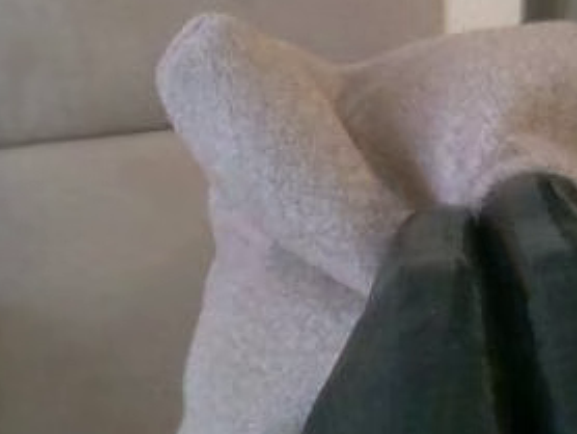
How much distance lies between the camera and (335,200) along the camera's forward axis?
9.8cm

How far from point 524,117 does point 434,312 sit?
4.1 cm

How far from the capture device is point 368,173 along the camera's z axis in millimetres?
101

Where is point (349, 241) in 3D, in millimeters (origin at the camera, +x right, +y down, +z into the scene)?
(7, 3, 97)

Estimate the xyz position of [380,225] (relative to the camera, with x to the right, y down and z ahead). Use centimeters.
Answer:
(1.1, 0.1, 9.7)

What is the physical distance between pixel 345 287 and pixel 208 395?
0.03 m

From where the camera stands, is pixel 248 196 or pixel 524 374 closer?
pixel 524 374

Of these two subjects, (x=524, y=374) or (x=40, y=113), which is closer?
(x=524, y=374)

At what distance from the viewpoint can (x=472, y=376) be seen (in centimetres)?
6.3

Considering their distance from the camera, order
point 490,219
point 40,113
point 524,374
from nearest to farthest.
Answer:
1. point 524,374
2. point 490,219
3. point 40,113

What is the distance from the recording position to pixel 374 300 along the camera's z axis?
0.08 m

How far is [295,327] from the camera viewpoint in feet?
0.34

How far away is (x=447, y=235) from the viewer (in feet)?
0.28

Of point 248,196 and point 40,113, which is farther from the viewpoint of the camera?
point 40,113

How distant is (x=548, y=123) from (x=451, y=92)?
0.01m

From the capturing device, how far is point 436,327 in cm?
6.7

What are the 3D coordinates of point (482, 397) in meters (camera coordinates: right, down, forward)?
(0.014, 0.013, 0.062)

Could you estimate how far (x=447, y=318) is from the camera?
0.07 metres

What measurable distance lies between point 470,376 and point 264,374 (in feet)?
0.16

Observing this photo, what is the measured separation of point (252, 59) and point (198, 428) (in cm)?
4.9

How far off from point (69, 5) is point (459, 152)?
61.3 centimetres

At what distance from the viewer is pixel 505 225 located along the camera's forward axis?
0.08 metres

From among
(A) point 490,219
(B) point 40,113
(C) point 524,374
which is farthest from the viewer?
(B) point 40,113
